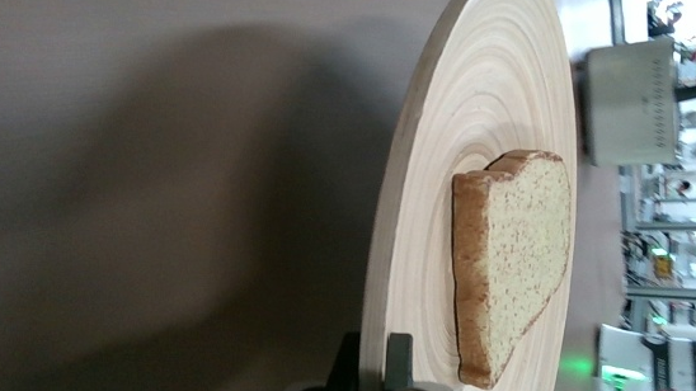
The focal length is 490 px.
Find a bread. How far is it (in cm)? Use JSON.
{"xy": [516, 251], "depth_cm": 25.5}
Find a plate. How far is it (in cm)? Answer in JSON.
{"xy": [485, 99], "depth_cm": 24.1}
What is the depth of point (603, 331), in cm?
112.9
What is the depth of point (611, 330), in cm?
112.4
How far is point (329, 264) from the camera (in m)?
0.26
